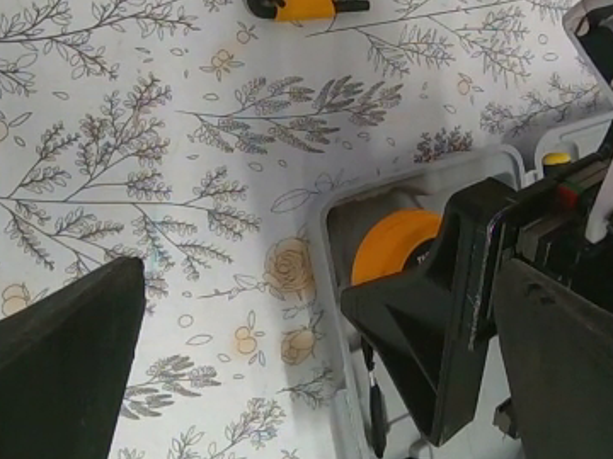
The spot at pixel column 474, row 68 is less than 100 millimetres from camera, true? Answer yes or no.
No
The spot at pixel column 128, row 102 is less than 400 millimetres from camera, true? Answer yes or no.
Yes
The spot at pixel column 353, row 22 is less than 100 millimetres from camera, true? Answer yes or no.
No
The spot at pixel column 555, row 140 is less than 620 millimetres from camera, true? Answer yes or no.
Yes
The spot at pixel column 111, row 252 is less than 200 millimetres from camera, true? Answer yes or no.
No
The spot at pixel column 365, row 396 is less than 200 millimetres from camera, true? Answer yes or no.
No
